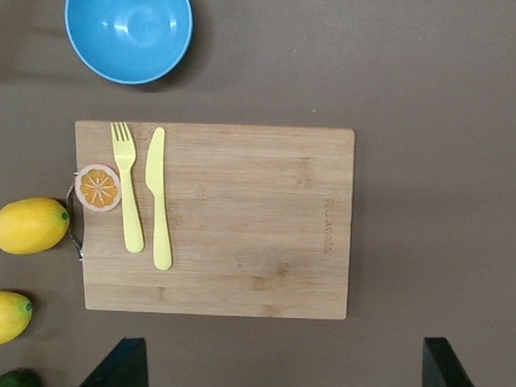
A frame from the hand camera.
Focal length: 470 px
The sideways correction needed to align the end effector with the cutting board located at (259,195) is 5.8 centimeters left.
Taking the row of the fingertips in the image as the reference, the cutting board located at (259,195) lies above it.
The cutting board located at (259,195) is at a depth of 55.9 centimeters.
